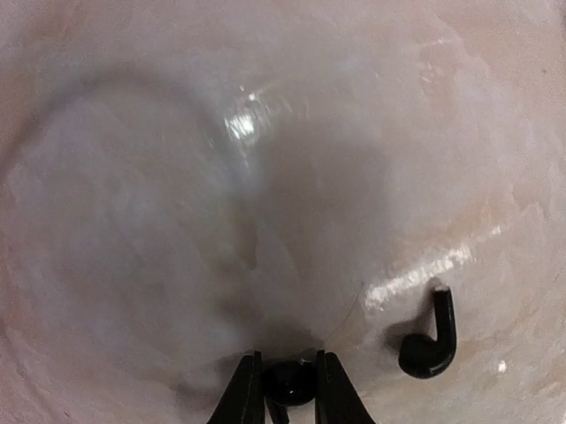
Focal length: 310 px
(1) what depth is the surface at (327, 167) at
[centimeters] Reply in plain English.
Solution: The surface at (327, 167) sits about 8.6 cm away.
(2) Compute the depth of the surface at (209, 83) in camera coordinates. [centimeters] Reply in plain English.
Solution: Roughly 8.2 cm.
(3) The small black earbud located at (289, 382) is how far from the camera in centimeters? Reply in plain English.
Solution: It's about 8.8 cm away.
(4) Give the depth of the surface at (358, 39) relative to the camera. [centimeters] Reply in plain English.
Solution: Somewhere near 8.0 cm.
